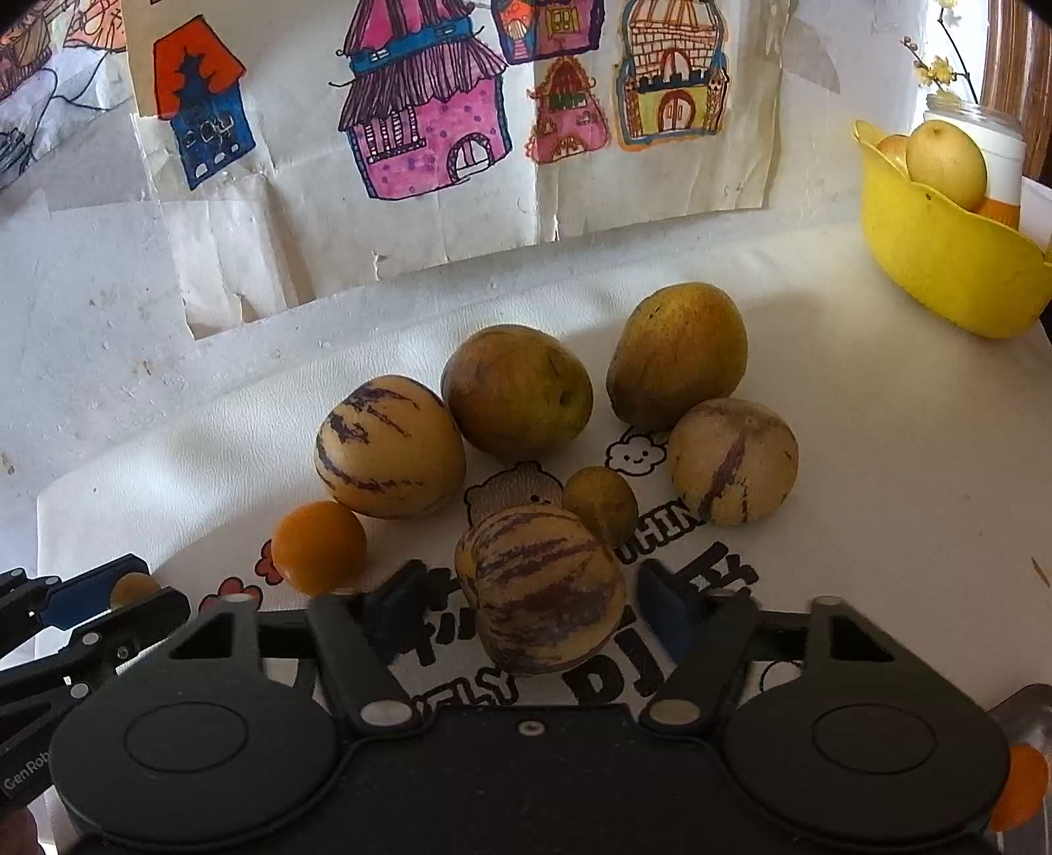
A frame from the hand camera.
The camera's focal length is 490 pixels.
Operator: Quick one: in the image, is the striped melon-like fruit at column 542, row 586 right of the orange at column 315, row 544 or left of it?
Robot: right
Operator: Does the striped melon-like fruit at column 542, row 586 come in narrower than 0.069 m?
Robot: Yes
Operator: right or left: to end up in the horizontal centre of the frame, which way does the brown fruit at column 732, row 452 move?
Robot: left
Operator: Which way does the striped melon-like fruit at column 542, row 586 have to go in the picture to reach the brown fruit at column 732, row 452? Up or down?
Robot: up
